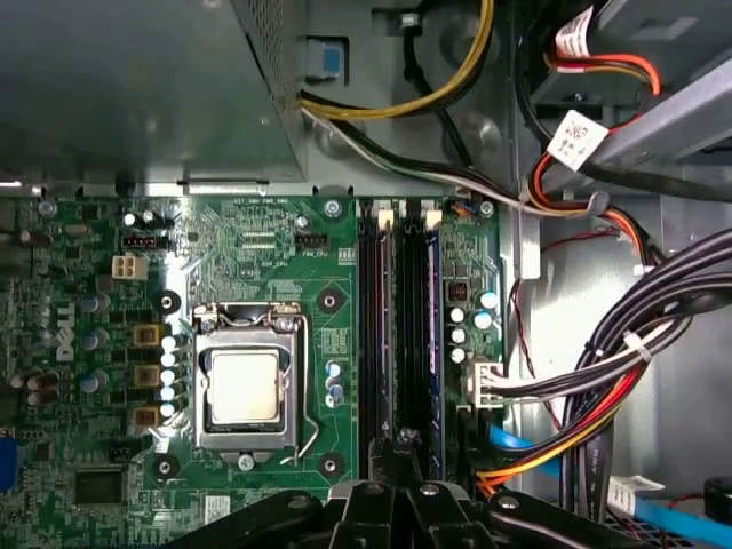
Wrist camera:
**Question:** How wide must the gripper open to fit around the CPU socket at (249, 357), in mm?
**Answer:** The CPU socket at (249, 357): about 47 mm.

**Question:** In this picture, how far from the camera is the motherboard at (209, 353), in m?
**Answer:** Approximately 0.204 m.

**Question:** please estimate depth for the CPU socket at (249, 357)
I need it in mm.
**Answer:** Maybe 203 mm.

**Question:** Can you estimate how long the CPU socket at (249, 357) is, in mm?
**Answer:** around 66 mm

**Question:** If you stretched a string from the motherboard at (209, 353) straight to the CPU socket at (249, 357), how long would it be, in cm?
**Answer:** That's roughly 1.8 cm.

